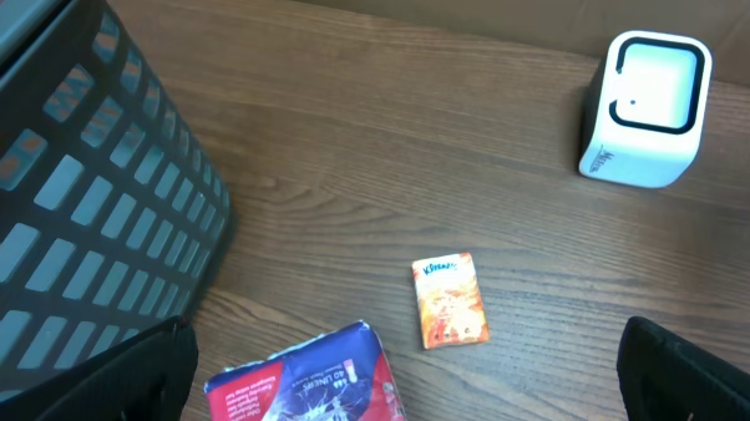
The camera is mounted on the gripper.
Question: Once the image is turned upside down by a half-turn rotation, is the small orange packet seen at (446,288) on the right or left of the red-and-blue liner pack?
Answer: Left

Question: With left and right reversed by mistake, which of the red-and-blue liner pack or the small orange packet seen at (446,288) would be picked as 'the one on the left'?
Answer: The small orange packet

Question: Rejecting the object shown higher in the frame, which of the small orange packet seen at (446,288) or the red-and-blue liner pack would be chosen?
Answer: The red-and-blue liner pack

